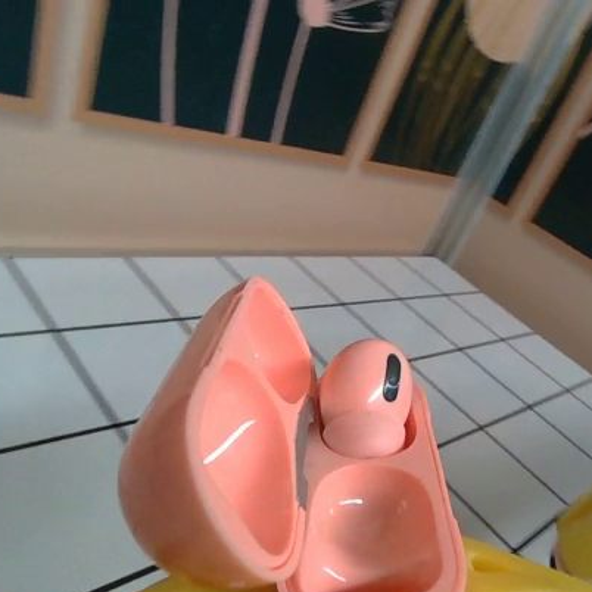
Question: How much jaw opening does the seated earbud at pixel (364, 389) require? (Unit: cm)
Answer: ~1.5 centimetres

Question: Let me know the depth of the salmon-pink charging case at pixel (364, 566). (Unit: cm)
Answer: ~7.0 centimetres

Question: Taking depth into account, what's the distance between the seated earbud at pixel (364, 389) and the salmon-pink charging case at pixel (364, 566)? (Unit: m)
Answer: ~0.026 metres

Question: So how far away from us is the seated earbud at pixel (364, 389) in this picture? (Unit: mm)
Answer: ~87 millimetres

